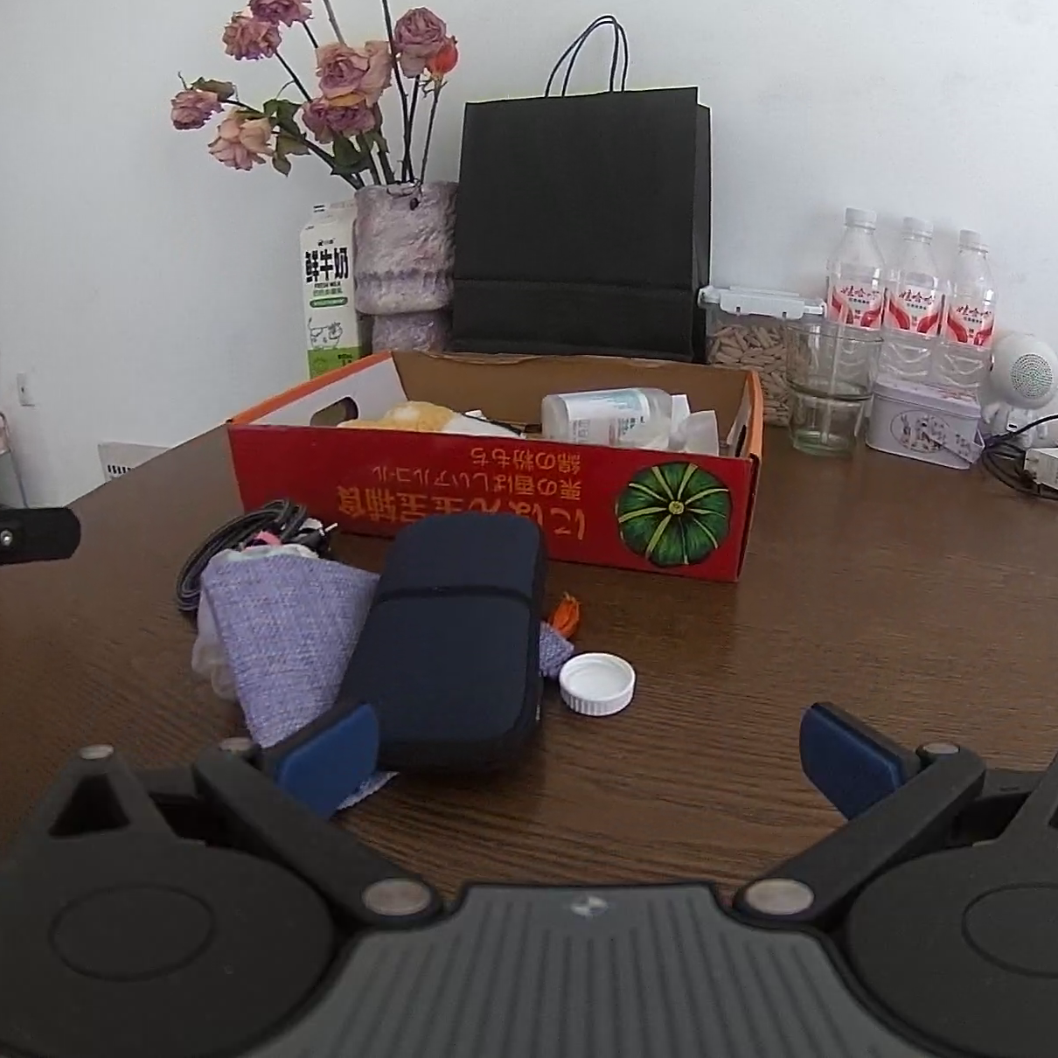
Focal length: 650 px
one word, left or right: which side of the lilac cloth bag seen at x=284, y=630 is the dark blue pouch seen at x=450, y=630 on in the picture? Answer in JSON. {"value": "right"}
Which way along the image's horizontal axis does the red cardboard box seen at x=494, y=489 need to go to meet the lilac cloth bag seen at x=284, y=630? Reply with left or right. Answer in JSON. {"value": "left"}
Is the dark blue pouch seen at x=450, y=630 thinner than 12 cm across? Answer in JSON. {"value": true}
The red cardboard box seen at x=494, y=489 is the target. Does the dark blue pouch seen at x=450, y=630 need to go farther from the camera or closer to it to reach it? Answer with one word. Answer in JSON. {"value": "farther"}
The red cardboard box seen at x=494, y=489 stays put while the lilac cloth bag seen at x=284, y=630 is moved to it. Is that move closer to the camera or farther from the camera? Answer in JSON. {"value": "farther"}
